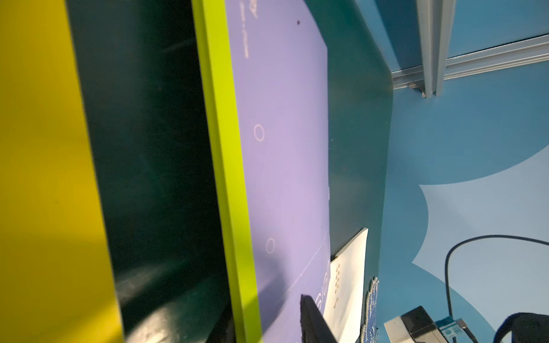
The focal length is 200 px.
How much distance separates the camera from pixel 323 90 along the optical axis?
178mm

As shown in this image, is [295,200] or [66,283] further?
[295,200]

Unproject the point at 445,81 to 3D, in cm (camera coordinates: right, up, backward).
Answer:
(41.3, 20.1, -49.7)

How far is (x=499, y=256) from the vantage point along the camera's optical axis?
1.496 ft

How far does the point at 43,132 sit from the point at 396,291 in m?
0.767

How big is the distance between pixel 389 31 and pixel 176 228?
1.409 feet

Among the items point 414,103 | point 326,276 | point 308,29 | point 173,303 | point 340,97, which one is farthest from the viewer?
point 414,103

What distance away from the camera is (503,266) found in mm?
453

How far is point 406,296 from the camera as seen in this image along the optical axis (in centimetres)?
56.6

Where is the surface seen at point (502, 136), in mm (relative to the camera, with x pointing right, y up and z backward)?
(500, 72, -446)

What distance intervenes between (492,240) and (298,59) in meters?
0.639

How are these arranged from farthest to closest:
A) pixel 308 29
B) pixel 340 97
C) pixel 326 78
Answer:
pixel 340 97 → pixel 326 78 → pixel 308 29

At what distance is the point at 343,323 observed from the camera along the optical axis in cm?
29.4

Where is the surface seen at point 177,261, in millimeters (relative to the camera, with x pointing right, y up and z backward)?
(-46, -40, -90)

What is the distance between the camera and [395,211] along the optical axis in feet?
1.867

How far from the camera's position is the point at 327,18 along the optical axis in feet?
0.624

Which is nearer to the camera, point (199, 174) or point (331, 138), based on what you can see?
point (199, 174)

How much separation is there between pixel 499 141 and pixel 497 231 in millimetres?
192

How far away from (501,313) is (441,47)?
1.960 ft

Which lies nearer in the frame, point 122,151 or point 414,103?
point 122,151

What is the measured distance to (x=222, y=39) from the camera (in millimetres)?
66

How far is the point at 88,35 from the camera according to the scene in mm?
65
